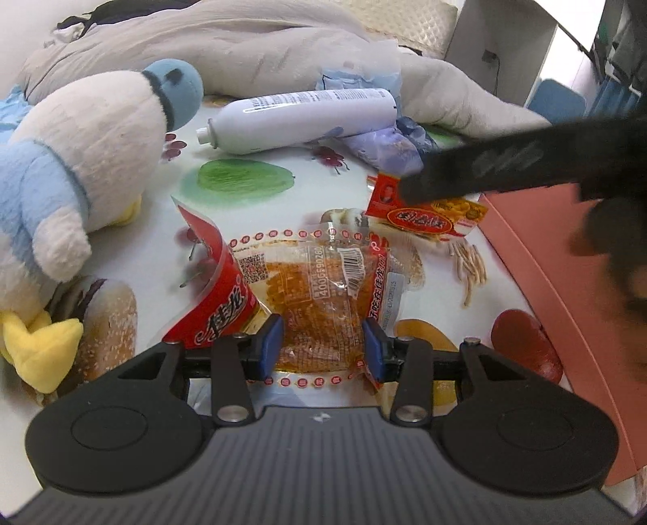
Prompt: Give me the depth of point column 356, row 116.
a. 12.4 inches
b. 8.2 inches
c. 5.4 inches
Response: a. 12.4 inches

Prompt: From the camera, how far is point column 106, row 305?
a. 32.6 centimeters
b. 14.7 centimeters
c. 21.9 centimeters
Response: b. 14.7 centimeters

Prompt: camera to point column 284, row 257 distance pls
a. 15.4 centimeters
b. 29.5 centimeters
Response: a. 15.4 centimeters

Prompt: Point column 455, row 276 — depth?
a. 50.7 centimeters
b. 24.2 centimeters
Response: b. 24.2 centimeters

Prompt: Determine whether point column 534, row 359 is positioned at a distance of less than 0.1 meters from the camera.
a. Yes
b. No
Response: b. No

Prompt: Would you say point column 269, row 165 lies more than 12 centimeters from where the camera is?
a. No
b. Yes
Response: b. Yes

